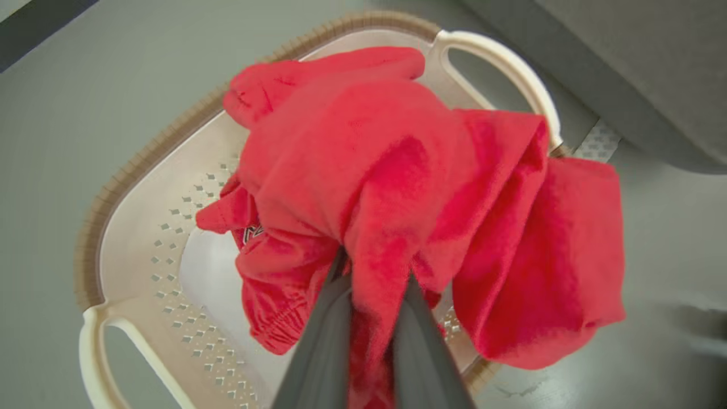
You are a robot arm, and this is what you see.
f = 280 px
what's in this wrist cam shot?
A gripper is holding a bunched-up red garment over a light-colored plastic basket with handles and small holes, sitting on a grey surface.
Is point [195, 179] more remote from the camera than point [218, 209]? Reply YES or NO.
YES
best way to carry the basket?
Lift it by the handles at its two ends and keep it level.
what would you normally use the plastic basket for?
It's normally used for holding and carrying things like laundry.
